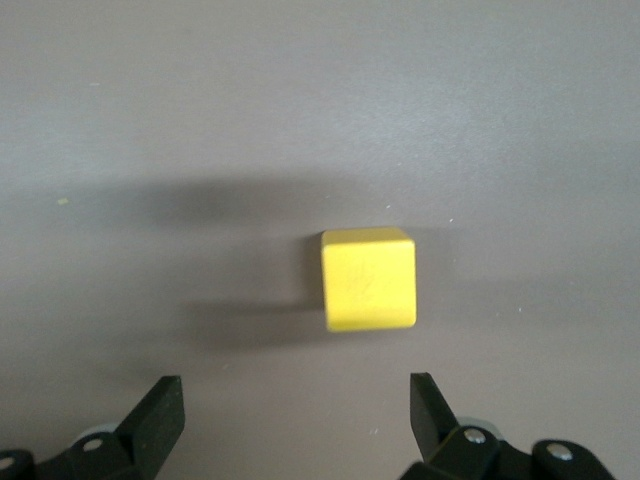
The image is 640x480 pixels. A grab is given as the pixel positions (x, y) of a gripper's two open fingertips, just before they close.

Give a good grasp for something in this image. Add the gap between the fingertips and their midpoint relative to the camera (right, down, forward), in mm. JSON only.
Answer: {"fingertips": [[306, 275], [421, 271]], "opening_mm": 72, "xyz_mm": [26, 20, 242]}

